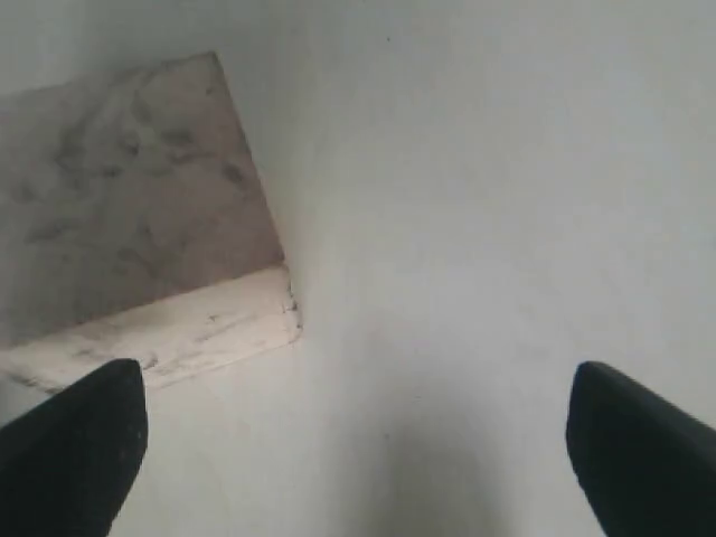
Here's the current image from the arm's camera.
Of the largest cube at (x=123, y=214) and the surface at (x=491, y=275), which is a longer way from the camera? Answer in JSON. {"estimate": "surface at (x=491, y=275)"}
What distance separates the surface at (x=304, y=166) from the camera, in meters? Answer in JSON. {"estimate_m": 0.247}
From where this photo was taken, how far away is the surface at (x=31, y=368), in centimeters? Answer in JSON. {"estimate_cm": 14.2}
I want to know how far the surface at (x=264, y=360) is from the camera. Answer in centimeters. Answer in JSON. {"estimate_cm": 21.1}
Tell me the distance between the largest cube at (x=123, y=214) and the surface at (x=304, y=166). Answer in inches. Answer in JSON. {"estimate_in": 4.4}
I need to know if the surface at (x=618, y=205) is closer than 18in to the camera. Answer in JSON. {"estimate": true}
